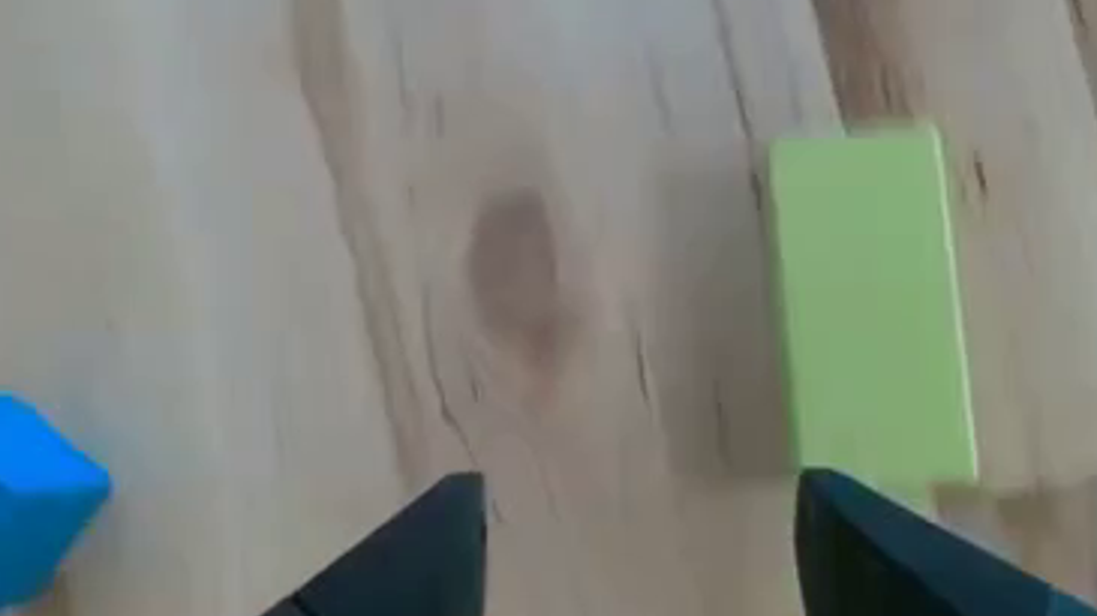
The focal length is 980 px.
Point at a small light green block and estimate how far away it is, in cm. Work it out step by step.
Position in the image: (864, 241)
Opposite edges: (783, 321), (956, 302)
Size in the image = √((956 - 783)² + (321 - 302)²) = 174 px
Actual size ≈ 2.9 cm
Distance = focal length × actual size / size in the image = 980 × 2.9 / 174 = 16.3 cm
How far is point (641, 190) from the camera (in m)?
0.183
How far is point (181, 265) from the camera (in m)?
0.191
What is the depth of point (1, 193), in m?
0.197
